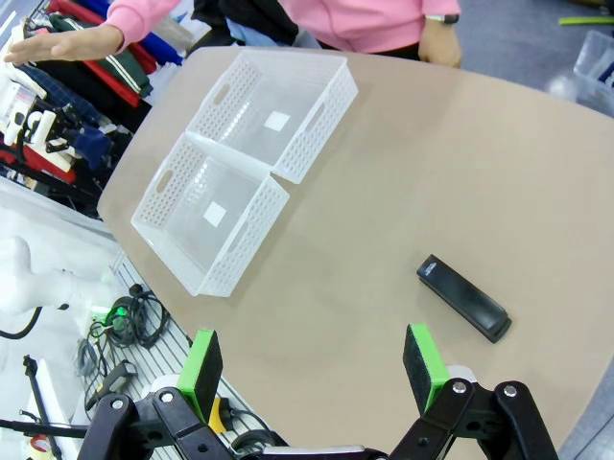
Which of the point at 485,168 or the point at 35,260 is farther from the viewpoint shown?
the point at 35,260

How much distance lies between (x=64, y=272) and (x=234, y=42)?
179.3 centimetres

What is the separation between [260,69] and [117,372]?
2.742 ft

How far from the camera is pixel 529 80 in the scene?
1.291m

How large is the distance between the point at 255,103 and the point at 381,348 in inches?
20.91

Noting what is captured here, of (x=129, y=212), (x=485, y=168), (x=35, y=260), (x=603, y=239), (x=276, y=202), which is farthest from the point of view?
(x=35, y=260)

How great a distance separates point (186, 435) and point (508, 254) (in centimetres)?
38.5

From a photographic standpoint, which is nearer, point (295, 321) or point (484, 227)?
point (484, 227)

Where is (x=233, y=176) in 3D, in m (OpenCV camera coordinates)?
(-0.138, -0.112, 0.633)

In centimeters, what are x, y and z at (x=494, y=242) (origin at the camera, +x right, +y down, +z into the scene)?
(21.9, 0.7, 36.9)

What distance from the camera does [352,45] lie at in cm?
64.6

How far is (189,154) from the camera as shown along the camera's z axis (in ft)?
2.209

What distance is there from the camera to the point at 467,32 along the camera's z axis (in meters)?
1.551

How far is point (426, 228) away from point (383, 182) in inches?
3.71

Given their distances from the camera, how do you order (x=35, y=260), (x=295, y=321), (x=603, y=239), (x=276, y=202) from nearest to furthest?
1. (x=603, y=239)
2. (x=295, y=321)
3. (x=276, y=202)
4. (x=35, y=260)

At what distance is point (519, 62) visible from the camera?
1341mm

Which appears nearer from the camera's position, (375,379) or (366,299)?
(375,379)

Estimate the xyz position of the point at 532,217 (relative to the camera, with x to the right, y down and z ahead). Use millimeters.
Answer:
(266, -23, 352)

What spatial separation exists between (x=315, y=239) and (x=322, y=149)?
151 millimetres

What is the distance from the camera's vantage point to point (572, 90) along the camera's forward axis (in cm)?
116.0

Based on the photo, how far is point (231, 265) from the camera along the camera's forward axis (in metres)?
0.513

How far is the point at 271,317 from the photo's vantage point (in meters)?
0.493

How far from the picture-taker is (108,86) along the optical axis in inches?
63.37
